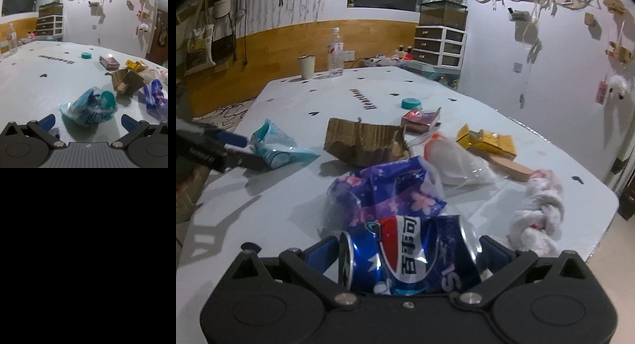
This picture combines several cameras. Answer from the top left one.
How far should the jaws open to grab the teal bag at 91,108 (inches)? 3
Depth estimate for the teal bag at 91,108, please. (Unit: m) 0.14
